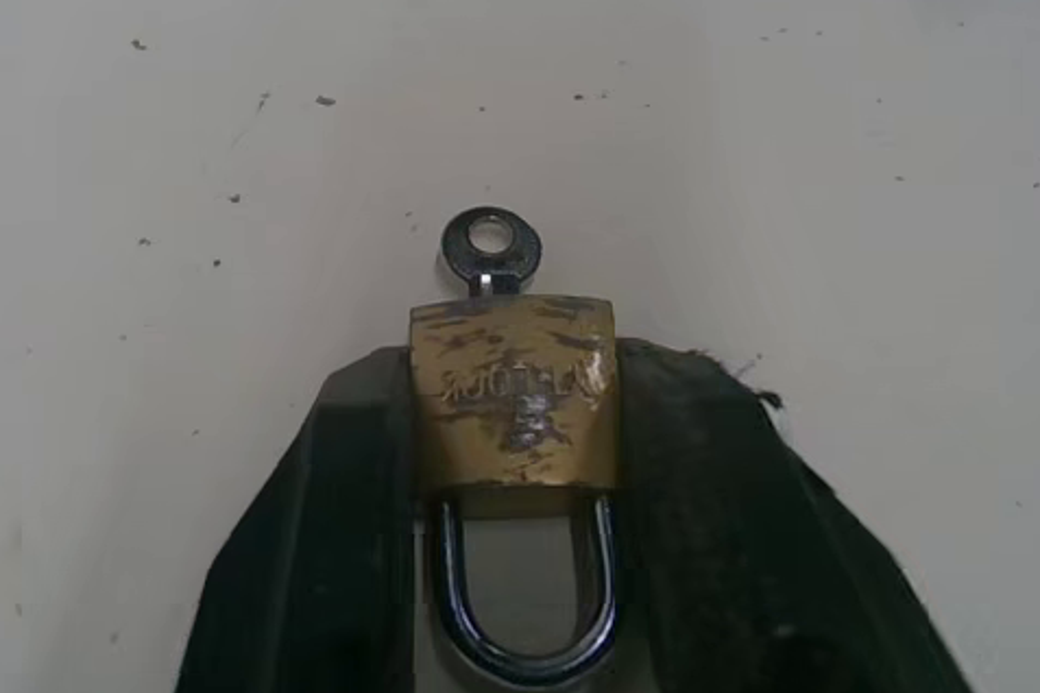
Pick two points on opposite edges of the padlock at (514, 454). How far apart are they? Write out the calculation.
Real span ≈ 5.3 cm
Opposite edges: (514, 214), (514, 685)
Span in the image = 685 - 214 = 471 px
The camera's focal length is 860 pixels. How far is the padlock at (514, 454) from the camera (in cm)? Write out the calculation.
Depth = focal length × real span / span in the image = 860 × 5.3 / 471 = 9.7 cm
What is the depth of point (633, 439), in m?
0.085
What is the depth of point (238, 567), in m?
0.067
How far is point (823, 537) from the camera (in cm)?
6.5
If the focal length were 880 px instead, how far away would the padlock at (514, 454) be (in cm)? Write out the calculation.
Depth = focal length × real span / span in the image = 880 × 5.3 / 471 = 9.9 cm
